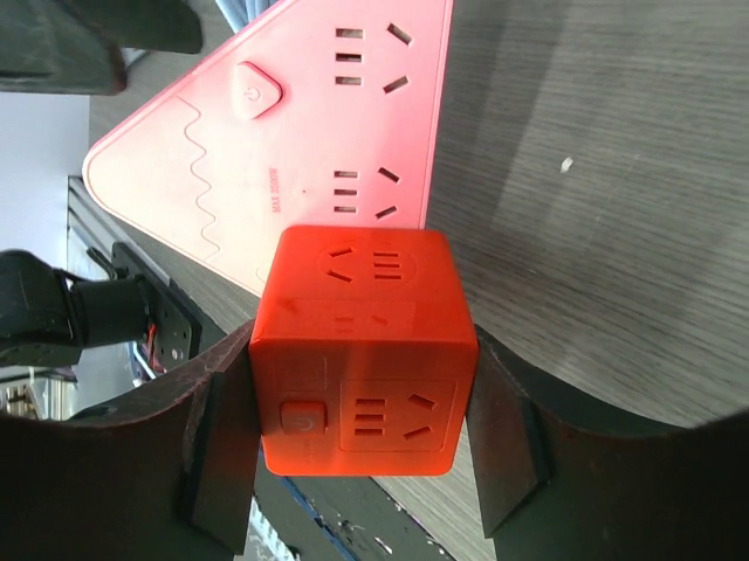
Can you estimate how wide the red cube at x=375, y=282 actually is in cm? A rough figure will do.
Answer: 6 centimeters
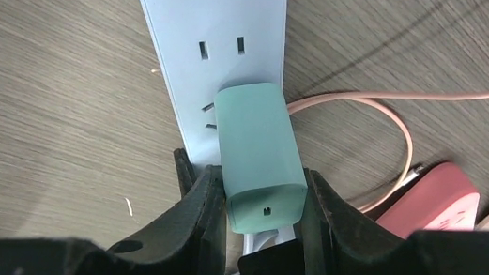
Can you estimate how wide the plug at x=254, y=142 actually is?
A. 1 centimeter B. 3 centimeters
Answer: B
